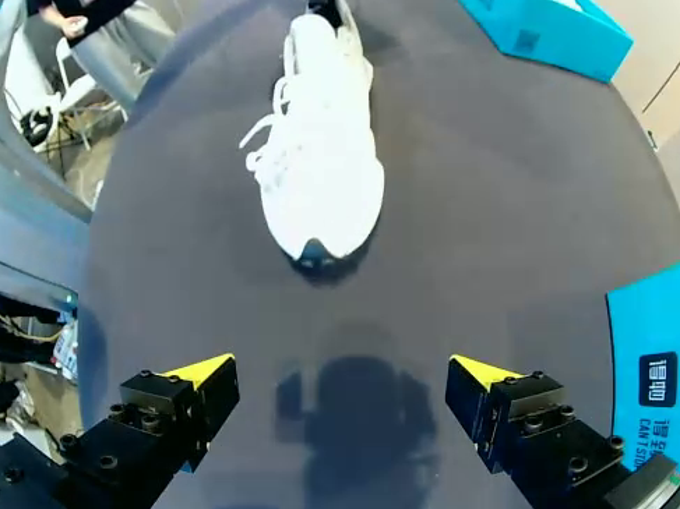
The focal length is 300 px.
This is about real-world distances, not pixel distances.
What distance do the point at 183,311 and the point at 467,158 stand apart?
0.34 meters

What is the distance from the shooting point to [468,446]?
0.20m

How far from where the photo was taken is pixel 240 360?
0.24 metres

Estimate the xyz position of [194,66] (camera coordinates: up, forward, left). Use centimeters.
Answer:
(32.8, 38.9, 25.4)

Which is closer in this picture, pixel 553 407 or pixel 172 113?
pixel 553 407

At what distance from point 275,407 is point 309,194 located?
181mm

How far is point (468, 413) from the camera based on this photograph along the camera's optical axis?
0.09 meters

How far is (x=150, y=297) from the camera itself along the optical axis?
0.27m

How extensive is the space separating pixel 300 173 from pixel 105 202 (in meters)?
0.32

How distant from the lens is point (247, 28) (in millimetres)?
417

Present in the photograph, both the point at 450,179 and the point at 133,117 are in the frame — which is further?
the point at 133,117

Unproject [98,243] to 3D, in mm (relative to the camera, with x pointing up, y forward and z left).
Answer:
(15, 292, 319)

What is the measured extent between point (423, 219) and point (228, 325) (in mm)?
209

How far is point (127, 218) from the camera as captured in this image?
0.979 feet

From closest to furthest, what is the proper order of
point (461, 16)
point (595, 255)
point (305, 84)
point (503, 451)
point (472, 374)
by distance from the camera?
point (503, 451), point (472, 374), point (305, 84), point (595, 255), point (461, 16)

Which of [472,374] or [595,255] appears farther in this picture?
[595,255]

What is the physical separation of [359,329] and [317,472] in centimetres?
13.7

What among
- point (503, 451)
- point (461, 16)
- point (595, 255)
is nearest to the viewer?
point (503, 451)

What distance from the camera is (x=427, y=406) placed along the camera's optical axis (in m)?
0.22

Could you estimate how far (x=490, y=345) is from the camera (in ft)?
0.76

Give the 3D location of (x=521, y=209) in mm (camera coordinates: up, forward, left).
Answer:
(48, 268, -193)

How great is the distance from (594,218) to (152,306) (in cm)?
51.9

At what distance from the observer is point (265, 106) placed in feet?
1.10
